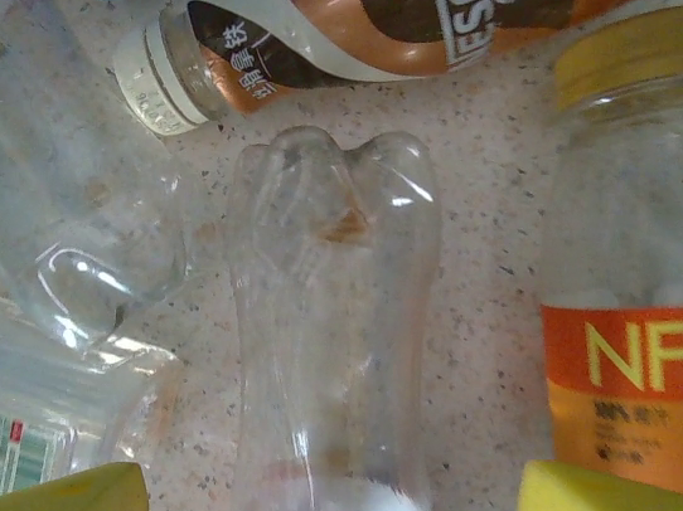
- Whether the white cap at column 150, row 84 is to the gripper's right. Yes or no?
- No.
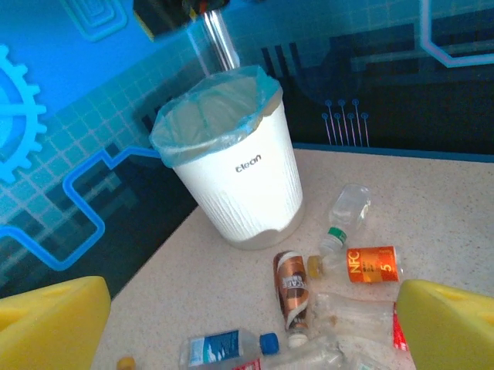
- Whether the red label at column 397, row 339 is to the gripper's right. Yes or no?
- Yes.
